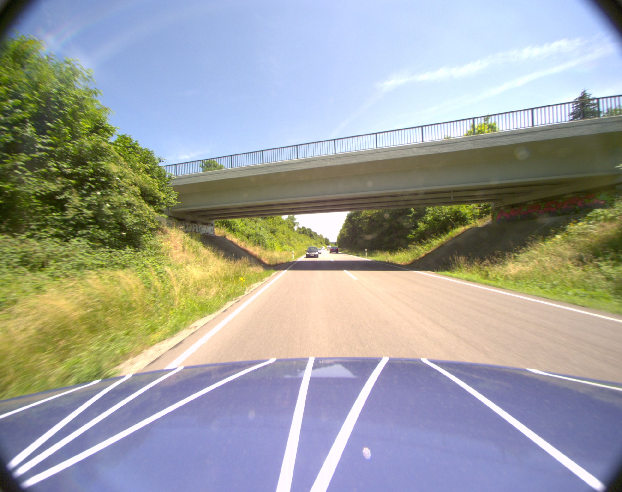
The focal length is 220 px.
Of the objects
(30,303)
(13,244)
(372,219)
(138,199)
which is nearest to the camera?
(30,303)

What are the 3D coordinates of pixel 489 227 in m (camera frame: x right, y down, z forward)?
(14.25, -1.68, 17.53)

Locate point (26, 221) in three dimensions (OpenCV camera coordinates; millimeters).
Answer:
(-9250, -875, 7070)

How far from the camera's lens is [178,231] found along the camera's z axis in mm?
16530

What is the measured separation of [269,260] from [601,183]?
25.9m

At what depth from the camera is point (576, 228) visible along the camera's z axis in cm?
969

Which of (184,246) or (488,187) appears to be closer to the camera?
(488,187)

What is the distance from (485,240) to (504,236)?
1414 millimetres

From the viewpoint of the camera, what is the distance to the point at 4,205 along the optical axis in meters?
6.37

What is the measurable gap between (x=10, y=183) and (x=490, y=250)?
22119 millimetres

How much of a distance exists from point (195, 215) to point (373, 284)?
18.2 m

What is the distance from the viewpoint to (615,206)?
9618 millimetres

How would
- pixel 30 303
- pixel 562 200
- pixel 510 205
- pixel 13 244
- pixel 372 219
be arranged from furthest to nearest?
pixel 372 219 > pixel 510 205 > pixel 562 200 > pixel 13 244 > pixel 30 303

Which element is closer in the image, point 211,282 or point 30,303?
point 30,303

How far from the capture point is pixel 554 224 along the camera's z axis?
489 inches

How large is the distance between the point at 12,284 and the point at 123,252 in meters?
4.38

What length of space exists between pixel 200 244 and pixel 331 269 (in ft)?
31.9

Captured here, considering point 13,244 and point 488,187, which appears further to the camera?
point 488,187

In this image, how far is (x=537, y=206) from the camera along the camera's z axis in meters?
15.1

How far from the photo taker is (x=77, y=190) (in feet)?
26.8

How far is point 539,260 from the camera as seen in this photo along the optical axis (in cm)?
849

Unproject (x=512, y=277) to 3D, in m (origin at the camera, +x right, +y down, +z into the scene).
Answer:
(7.83, 1.14, 8.54)

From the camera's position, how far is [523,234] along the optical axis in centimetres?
1354
